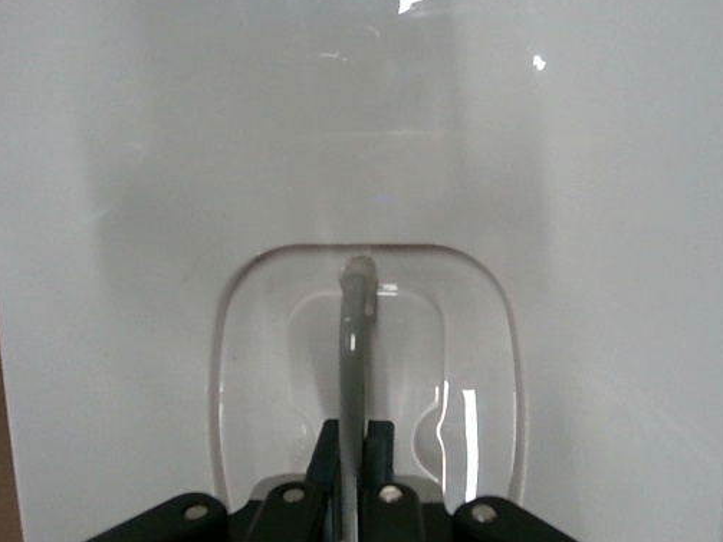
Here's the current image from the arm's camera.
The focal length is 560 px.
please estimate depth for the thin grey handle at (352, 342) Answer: approx. 6.3 inches
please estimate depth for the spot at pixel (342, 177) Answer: approx. 6.2 inches
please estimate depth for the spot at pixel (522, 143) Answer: approx. 5.9 inches
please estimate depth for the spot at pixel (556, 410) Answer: approx. 6.5 inches
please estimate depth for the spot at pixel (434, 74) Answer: approx. 5.8 inches
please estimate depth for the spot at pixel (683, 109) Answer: approx. 5.6 inches
